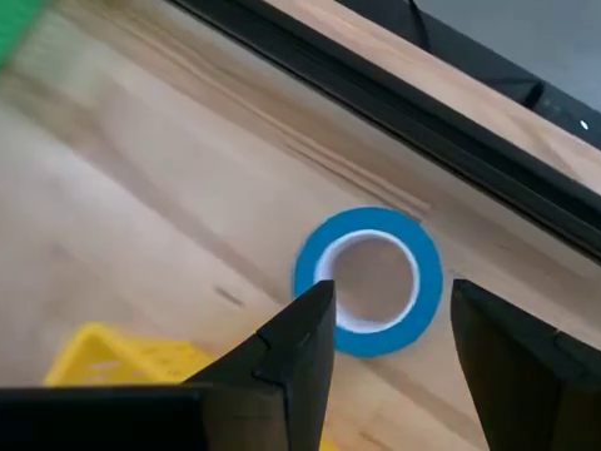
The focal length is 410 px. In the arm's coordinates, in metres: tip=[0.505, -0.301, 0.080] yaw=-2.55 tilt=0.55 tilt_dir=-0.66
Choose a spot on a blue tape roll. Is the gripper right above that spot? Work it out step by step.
Blue tape roll: pixel (369, 281)
Where the gripper would land: (412, 294)
Error right in the image ≈ -0.021 m
Error up in the image ≈ 0.005 m
Image right, in the arm's axes = (cos(yaw), sin(yaw)) = (cos(-2.55), sin(-2.55)) = (-0.830, -0.558)
Image up, in the arm's axes = (-sin(yaw), cos(yaw)) = (0.558, -0.830)
Move = error right · image right + error up · image up = -0.021 · (-0.830, -0.558) + 0.005 · (0.558, -0.830) = (0.020, 0.008) m
Goal = tip + move = (0.505, -0.301) + (0.020, 0.008) = (0.525, -0.293) m
Length of the move = √(0.020² + 0.008²) = 0.022 m
Lined up (within 0.02 m)? 0.022 ≥ 0.02, so no
